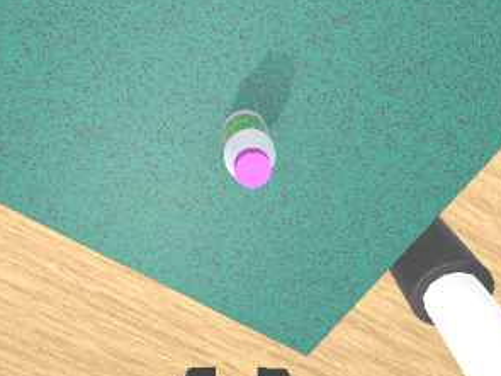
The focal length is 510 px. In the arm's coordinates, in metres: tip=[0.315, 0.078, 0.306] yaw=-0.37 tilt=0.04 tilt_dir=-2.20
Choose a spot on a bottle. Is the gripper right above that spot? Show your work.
Bottle: at (248, 148)
Where the gripper would land: (214, 85)
Error right in the image ≈ 0.027 m
Error up in the image ≈ -0.030 m
Image right, in the arm's axes = (cos(yaw), sin(yaw)) = (cos(-0.37), sin(-0.37)) = (0.932, -0.362)
Image up, in the arm's axes = (-sin(yaw), cos(yaw)) = (0.362, 0.932)
Move = error right × image right + error up × image up = 0.027 × (0.932, -0.362) + (-0.030) × (0.362, 0.932) = (0.014, -0.038) m
Goal = tip + move = (0.315, 0.078) + (0.014, -0.038) = (0.329, 0.040) m
Distance to move = √(0.014² + (-0.038)²) = 0.040 m
Lined up (within 0.02 m)? 0.040 ≥ 0.02, so no
